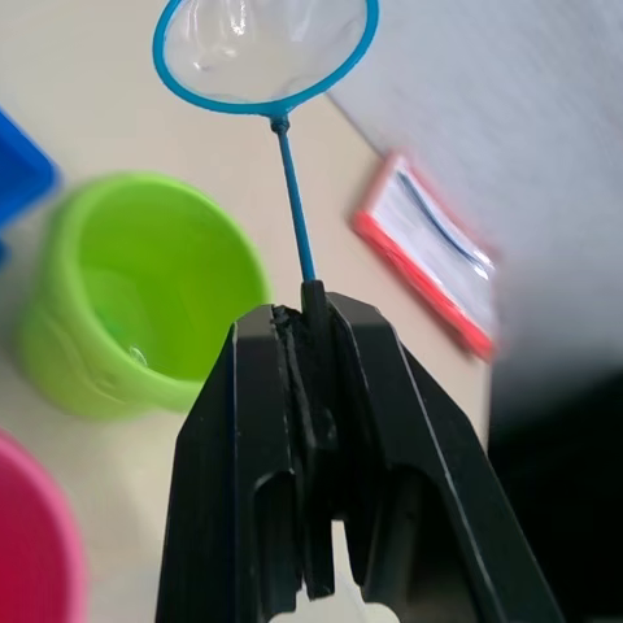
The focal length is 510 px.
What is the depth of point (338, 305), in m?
0.08
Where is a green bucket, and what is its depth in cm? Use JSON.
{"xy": [109, 295], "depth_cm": 27.4}
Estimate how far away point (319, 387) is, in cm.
7.1
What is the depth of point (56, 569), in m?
0.17
